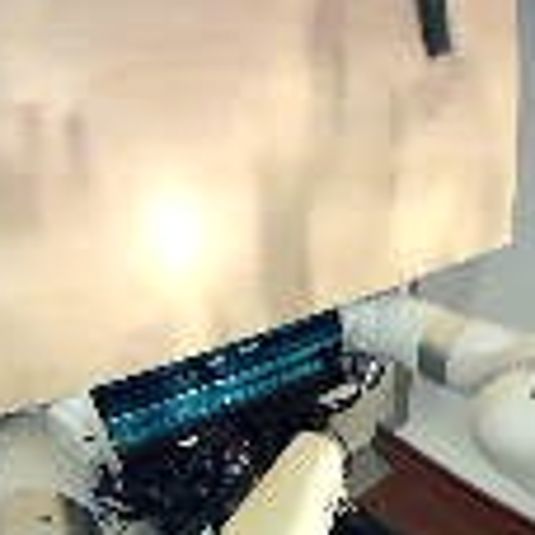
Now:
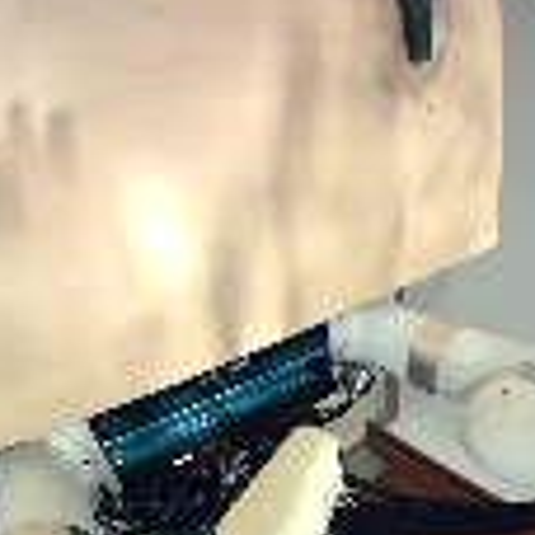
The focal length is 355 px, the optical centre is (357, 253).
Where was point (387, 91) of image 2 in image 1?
[403, 89]
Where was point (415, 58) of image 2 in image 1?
[433, 53]
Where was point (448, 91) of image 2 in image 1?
[468, 89]
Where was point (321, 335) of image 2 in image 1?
[332, 323]
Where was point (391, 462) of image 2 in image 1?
[397, 466]
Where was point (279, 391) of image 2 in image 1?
[287, 380]
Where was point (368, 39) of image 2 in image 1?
[384, 36]
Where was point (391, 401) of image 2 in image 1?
[402, 404]
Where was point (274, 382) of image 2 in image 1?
[283, 369]
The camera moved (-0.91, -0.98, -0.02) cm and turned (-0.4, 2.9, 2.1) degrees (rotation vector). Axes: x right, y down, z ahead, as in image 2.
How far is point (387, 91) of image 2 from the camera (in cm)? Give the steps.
Match in image 1: (403, 89)
Lens distortion: too large to triangulate
Depth by eye ~ 41.8 cm
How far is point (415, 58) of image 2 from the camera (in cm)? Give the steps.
Match in image 1: (433, 53)
Lens distortion: too large to triangulate
Depth by eye ~ 43.0 cm
